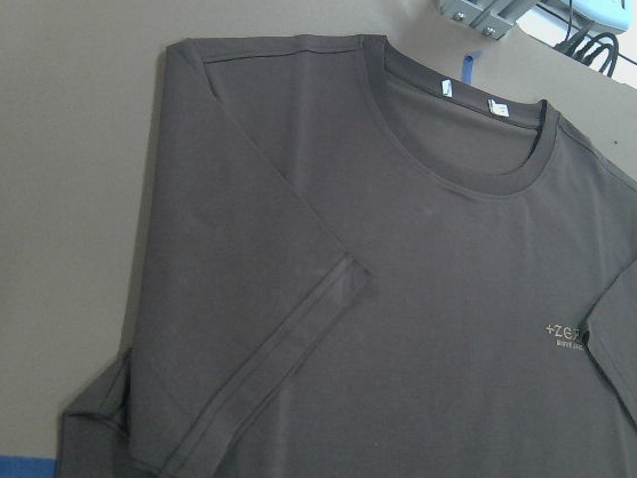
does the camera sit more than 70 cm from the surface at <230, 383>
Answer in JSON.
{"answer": false}
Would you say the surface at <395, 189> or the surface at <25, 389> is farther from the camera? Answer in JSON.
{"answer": "surface at <395, 189>"}
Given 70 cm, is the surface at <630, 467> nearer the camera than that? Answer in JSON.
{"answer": true}
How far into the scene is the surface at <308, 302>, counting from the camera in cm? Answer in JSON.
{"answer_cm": 32.9}
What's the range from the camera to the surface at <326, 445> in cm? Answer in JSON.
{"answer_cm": 31.0}
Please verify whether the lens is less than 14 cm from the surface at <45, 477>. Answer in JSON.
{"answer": false}
